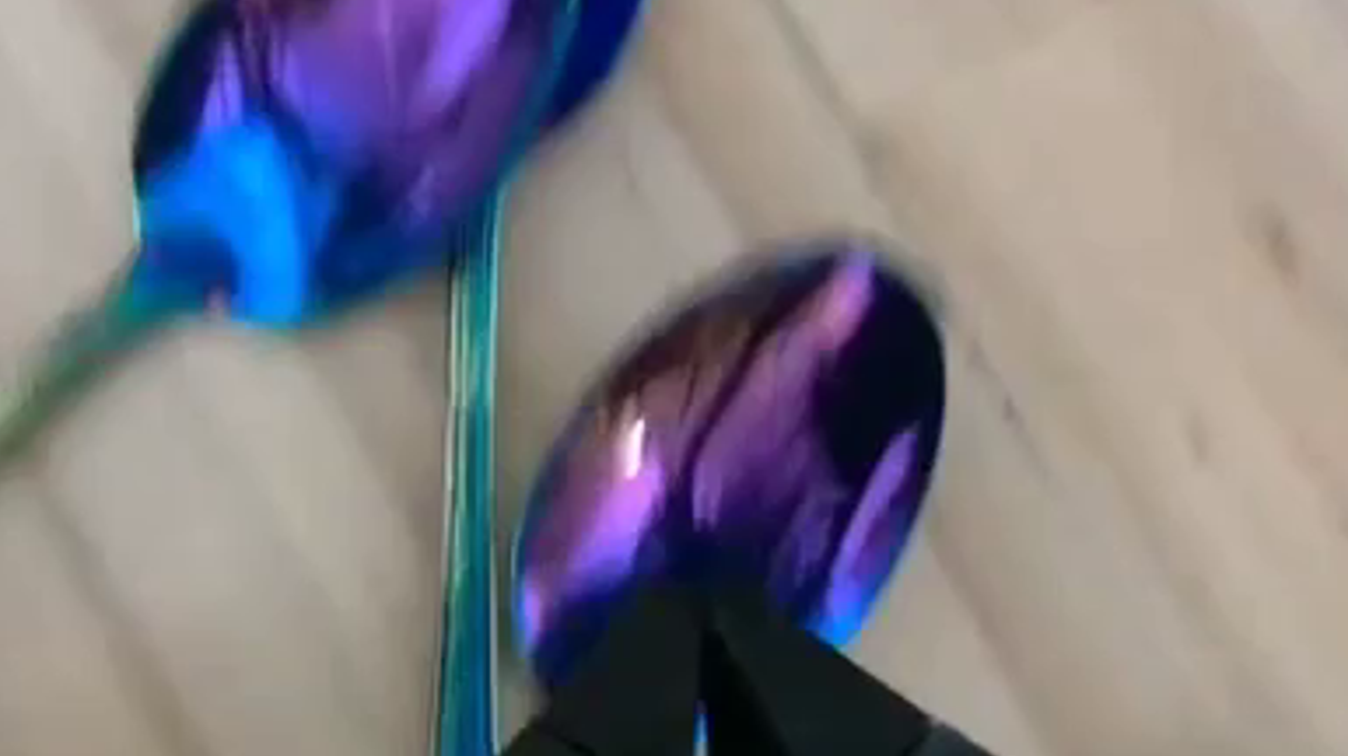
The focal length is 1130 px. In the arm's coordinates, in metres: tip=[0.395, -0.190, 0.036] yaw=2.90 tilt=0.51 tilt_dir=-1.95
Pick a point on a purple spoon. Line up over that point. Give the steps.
Purple spoon: pixel (751, 439)
Spot straight below the gripper: (663, 611)
Gap right in the image ≈ 0.007 m
Gap up in the image ≈ 0.019 m
Image right, in the arm's axes = (cos(yaw), sin(yaw)) = (cos(2.90), sin(2.90)) = (-0.971, 0.239)
Image up, in the arm's axes = (-sin(yaw), cos(yaw)) = (-0.239, -0.971)
Move = gap right · image right + gap up · image up = 0.007 · (-0.971, 0.239) + 0.019 · (-0.239, -0.971) = (-0.011, -0.017) m
Goal = tip + move = (0.395, -0.190) + (-0.011, -0.017) = (0.384, -0.207) m
Length of the move = √((-0.011)² + (-0.017)²) = 0.02025 m
Lined up already (within 0.02 m)? 0.02025 ≥ 0.02, so no
